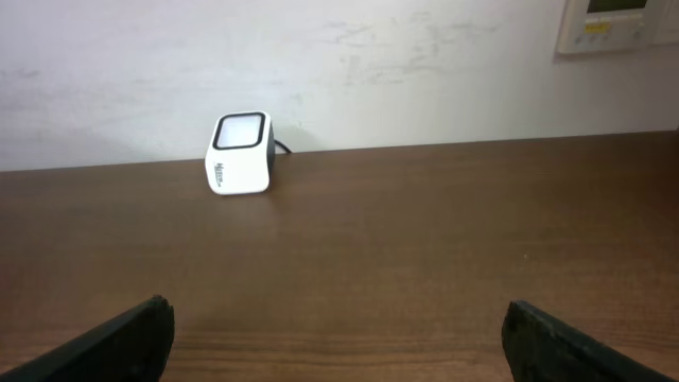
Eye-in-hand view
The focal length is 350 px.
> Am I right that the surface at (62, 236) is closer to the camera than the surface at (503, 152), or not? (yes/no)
yes
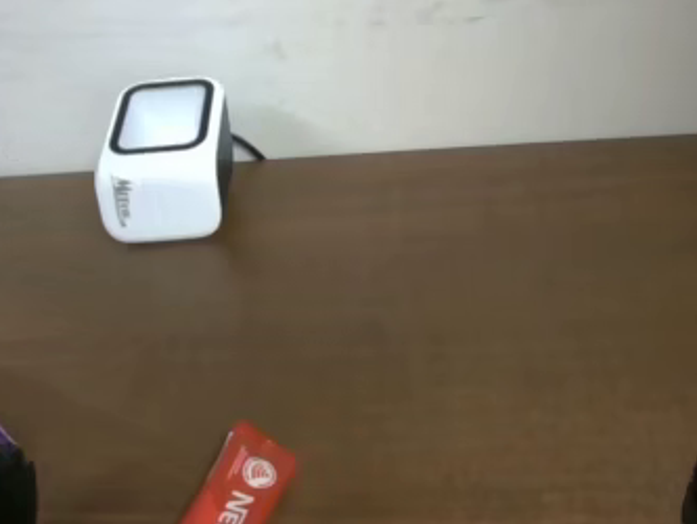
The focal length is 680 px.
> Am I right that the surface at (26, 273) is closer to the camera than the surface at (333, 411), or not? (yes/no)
no
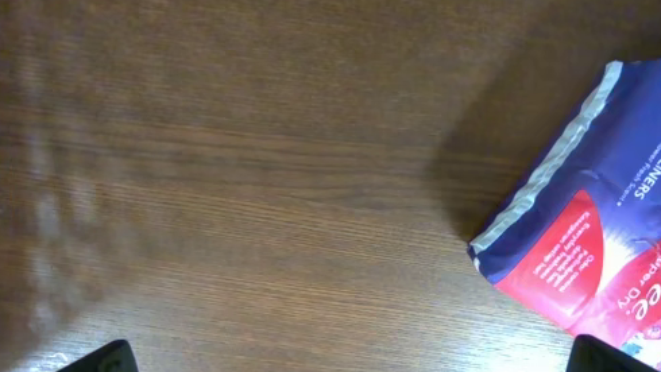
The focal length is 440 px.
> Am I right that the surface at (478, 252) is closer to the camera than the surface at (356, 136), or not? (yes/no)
yes
